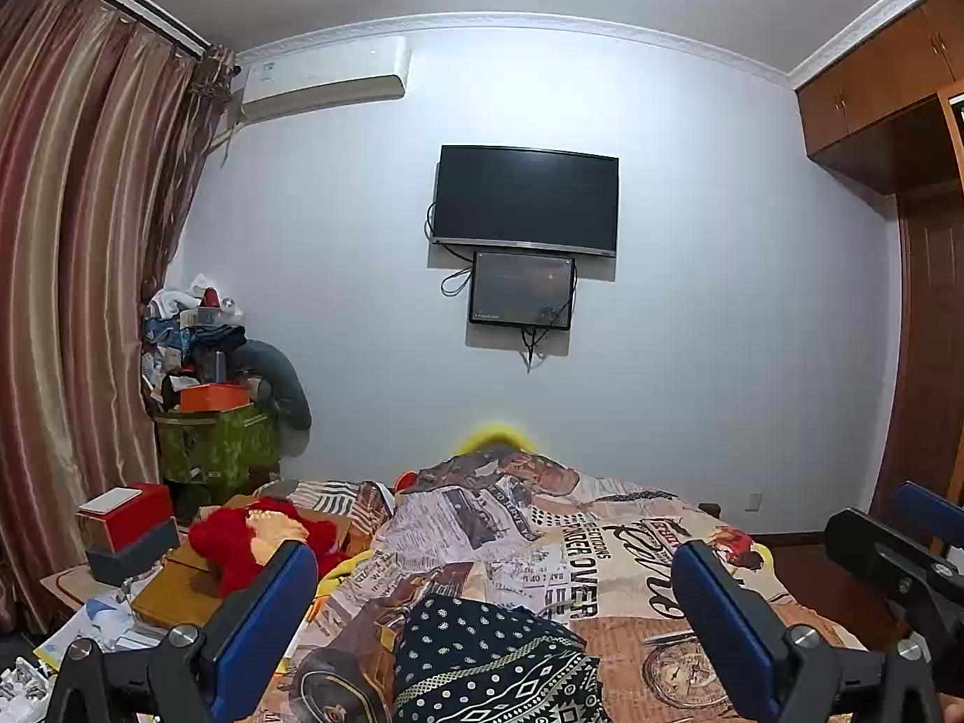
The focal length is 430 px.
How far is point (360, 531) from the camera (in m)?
1.077
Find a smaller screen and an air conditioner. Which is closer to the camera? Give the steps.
Smaller screen: at (521, 290), depth ≈ 161.1 cm
Air conditioner: at (324, 76), depth ≈ 136.5 cm
Comparison: 136.5 < 161.1
Closer: air conditioner
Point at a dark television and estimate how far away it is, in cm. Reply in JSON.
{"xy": [524, 199], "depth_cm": 154.1}
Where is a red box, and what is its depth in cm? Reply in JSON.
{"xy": [132, 515], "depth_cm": 78.1}
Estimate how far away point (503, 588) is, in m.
0.643
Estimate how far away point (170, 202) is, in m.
1.401
